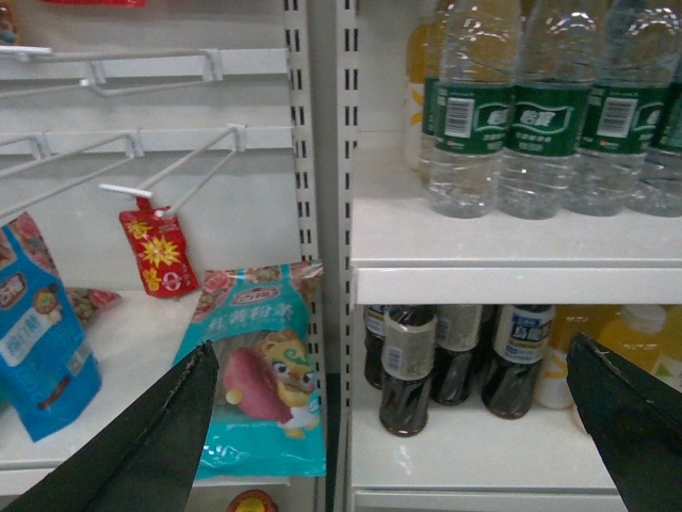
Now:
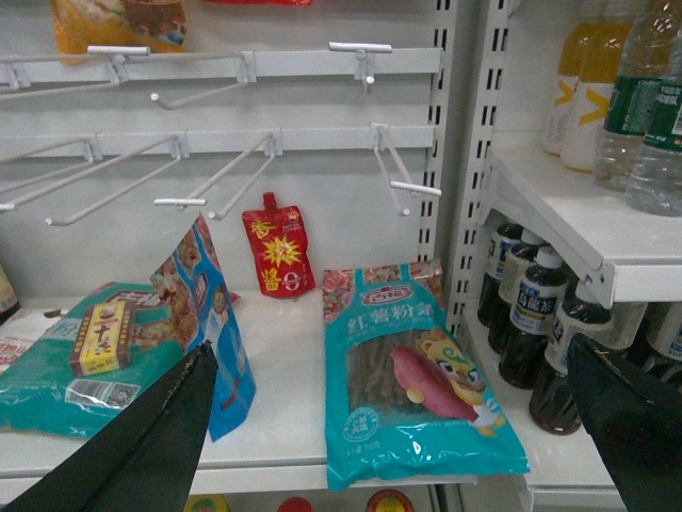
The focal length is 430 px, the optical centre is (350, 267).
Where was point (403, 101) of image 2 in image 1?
[263, 102]
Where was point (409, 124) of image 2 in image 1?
[271, 124]
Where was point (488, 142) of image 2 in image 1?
[355, 142]
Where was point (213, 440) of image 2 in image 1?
[34, 439]
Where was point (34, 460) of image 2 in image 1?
out of view
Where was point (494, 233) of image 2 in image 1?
hidden
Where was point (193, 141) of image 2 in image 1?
[53, 142]
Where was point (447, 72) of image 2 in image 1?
[304, 72]
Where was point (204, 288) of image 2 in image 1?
[18, 288]
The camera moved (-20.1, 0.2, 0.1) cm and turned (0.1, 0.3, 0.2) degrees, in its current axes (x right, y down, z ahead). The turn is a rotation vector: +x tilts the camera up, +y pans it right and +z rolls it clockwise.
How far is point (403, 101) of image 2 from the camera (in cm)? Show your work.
In image 1: (263, 102)
Lens distortion: small
Corrected for the turn = (263, 102) rotated by (-0.1, -0.3, -0.2) degrees = (260, 103)
Shift in x = 260 - 403 = -143 px
Pixels from centre = 260 - 350 = -90 px
Depth = (focal length * move right - pixels from centre * move ahead) / shift = (430 * (-20.1) - (-90) * 0.1) / (-143) = (-8643 - (-9)) / (-143) = -8634 / (-143) = 60.4 cm
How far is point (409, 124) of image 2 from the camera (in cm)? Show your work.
In image 1: (271, 124)
Lens distortion: small
Corrected for the turn = (271, 124) rotated by (-0.1, -0.3, -0.2) degrees = (268, 125)
Shift in x = 268 - 409 = -141 px
Pixels from centre = 268 - 350 = -82 px
Depth = (focal length * move right - pixels from centre * move ahead) / shift = (430 * (-20.1) - (-82) * 0.1) / (-141) = (-8643 - (-8.2)) / (-141) = -8634.8 / (-141) = 61.2 cm
